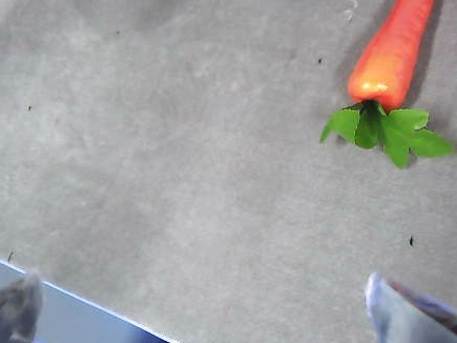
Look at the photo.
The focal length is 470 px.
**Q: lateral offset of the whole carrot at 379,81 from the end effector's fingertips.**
120 millimeters to the right.

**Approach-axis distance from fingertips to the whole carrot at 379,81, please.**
Roughly 223 millimeters.

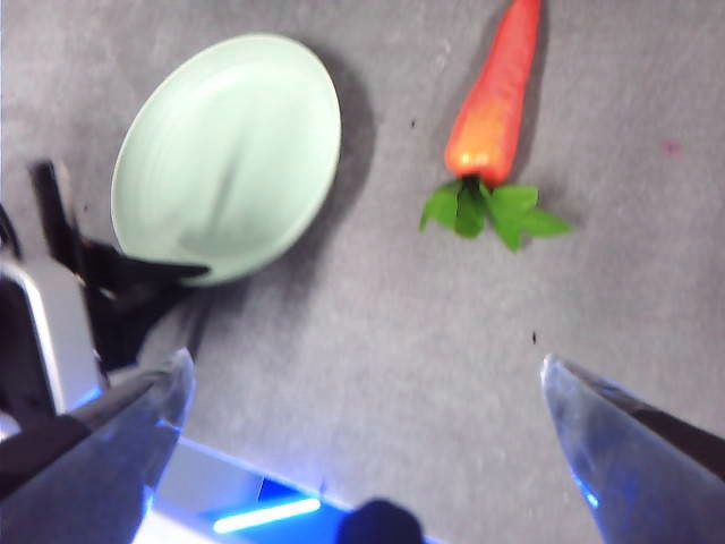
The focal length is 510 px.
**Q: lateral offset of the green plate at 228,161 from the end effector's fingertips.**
114 millimeters to the left.

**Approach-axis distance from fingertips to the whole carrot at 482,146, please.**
Roughly 189 millimeters.

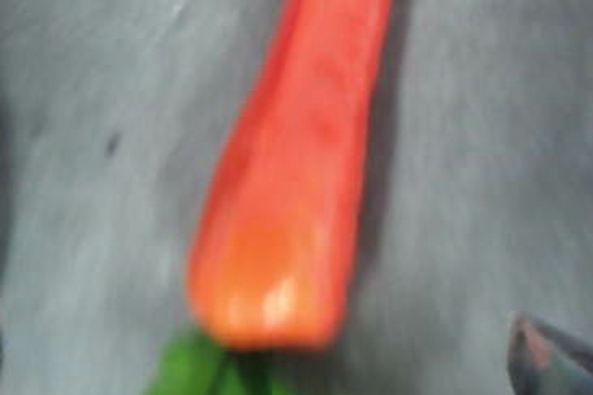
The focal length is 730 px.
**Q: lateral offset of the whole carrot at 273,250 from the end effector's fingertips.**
3 millimeters to the right.

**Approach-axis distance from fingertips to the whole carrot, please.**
Roughly 39 millimeters.

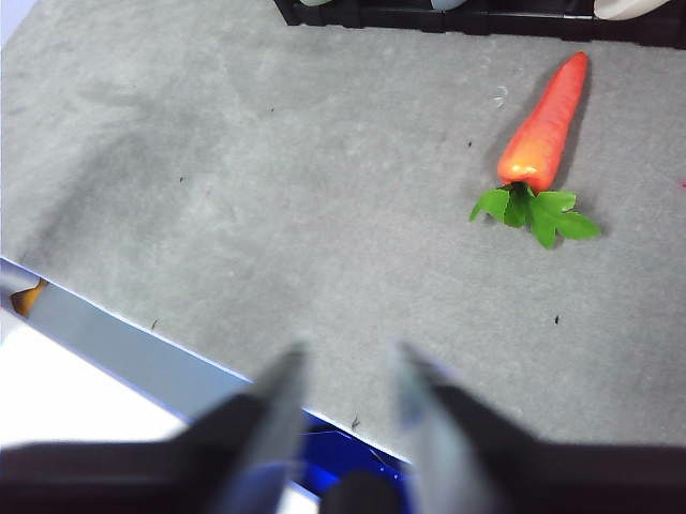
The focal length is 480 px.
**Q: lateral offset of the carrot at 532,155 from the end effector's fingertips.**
132 millimeters to the right.

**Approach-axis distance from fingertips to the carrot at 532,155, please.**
Roughly 240 millimeters.

